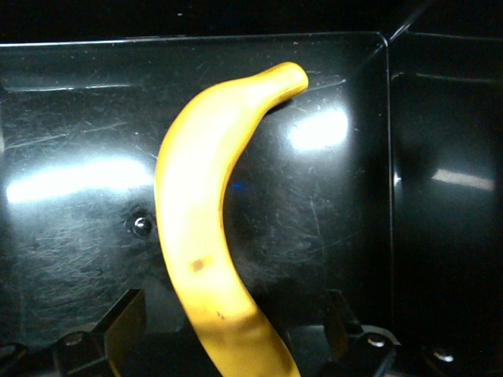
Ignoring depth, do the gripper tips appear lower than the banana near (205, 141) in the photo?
yes
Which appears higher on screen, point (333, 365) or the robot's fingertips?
the robot's fingertips
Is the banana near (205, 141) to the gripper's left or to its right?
left
